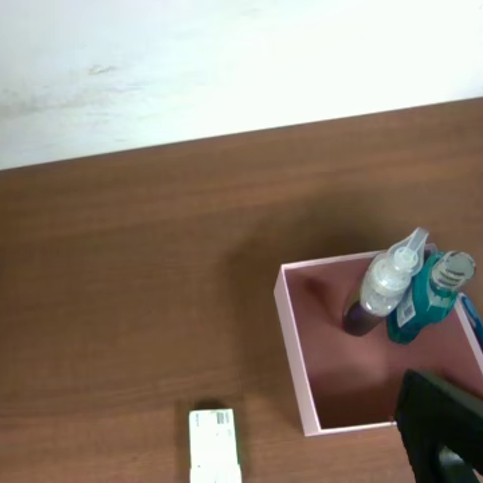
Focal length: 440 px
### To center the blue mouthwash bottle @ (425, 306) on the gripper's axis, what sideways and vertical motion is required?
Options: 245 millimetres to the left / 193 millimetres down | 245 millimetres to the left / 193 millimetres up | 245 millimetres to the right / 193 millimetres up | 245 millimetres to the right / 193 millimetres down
245 millimetres to the right / 193 millimetres down

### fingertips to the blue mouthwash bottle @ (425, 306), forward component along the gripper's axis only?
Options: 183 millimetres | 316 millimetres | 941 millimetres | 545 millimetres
316 millimetres

